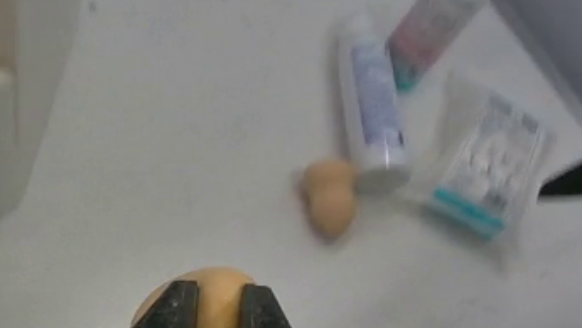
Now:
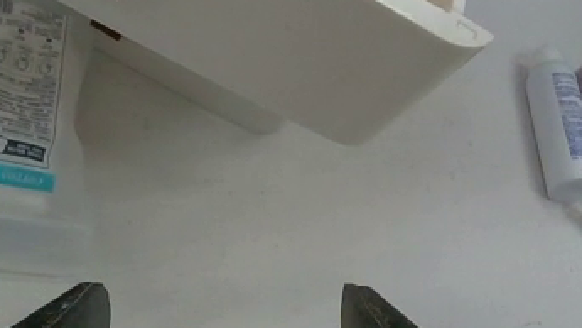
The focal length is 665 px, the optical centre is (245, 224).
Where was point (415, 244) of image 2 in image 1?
hidden
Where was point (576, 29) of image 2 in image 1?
out of view
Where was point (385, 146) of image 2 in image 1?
[153, 187]
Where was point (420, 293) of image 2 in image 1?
out of view
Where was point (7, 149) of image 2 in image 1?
out of view
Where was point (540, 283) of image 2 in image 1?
[358, 295]
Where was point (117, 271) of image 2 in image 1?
out of view
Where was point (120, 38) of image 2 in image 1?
out of view
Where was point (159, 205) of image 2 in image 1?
out of view
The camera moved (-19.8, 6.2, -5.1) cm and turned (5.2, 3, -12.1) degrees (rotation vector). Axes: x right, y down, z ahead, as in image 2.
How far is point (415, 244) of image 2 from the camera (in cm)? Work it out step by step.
In image 1: hidden, so can't triangulate
Estimated depth ≈ 49.3 cm
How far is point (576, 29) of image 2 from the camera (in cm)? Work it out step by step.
In image 1: out of view, so can't triangulate
Estimated depth ≈ 72.8 cm
